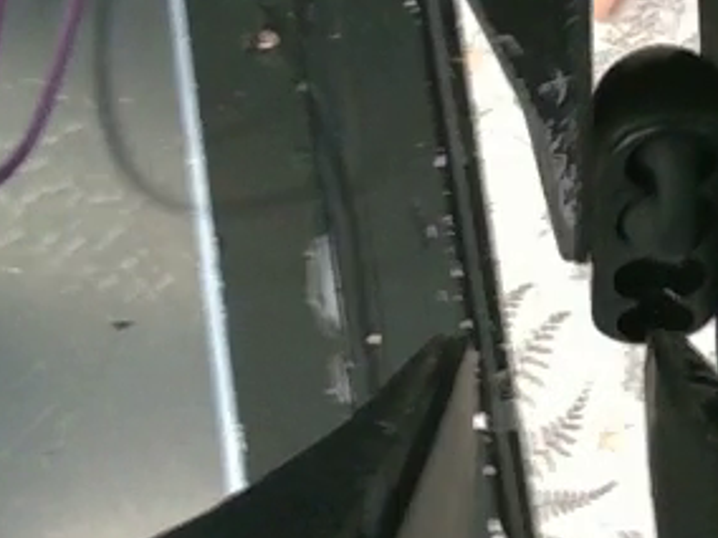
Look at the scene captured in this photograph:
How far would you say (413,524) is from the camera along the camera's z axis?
0.089 metres

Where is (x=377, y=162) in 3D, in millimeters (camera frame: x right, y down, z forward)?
(10, -48, 494)

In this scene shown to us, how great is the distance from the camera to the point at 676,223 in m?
0.166

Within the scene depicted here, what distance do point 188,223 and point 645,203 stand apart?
39.2 cm

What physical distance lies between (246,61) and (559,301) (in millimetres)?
191

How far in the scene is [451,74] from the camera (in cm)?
48.0

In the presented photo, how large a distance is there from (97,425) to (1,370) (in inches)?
2.62

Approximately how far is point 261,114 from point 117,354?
136 millimetres

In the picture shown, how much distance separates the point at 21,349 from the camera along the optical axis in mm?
586

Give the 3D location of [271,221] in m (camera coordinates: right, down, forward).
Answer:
(-0.037, -0.022, 0.516)

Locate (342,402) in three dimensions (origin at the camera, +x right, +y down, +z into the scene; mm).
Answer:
(-5, 58, 493)

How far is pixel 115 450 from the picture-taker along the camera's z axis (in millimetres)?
554

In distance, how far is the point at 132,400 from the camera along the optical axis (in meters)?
0.550

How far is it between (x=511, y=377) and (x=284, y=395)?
10.8 cm

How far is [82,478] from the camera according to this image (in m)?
0.563

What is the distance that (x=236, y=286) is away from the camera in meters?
0.523

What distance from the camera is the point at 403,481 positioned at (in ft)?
0.307
